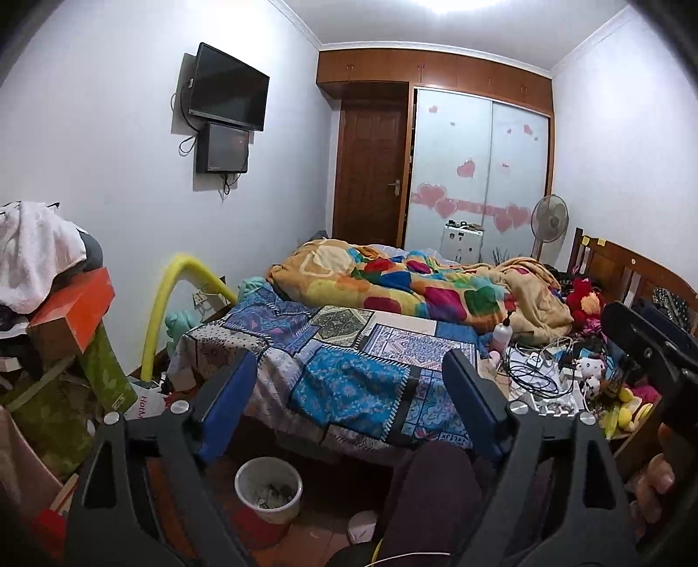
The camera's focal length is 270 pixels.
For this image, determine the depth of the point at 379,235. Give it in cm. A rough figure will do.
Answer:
332
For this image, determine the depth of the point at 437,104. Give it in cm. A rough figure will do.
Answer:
213
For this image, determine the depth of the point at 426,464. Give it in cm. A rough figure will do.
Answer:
37
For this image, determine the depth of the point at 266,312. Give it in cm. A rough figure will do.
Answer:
85
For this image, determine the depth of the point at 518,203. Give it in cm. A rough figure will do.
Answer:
225
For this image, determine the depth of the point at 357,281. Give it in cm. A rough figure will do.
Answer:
109
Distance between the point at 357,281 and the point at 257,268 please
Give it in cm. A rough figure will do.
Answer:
126
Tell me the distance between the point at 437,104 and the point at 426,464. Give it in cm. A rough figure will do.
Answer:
282
